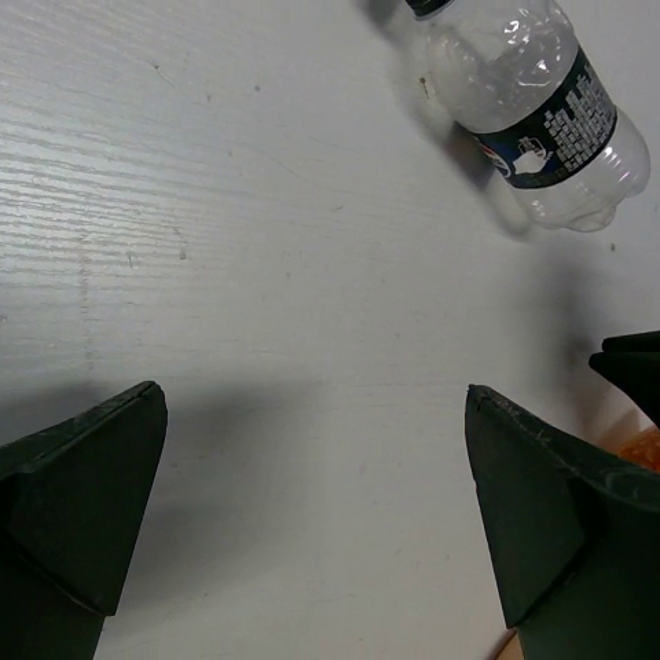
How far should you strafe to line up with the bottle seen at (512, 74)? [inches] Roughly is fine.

right by 3

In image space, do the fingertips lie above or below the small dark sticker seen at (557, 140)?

below

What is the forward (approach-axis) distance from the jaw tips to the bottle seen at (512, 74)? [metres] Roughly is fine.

0.13

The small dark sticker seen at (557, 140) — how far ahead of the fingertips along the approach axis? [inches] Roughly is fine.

5

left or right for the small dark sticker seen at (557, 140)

right

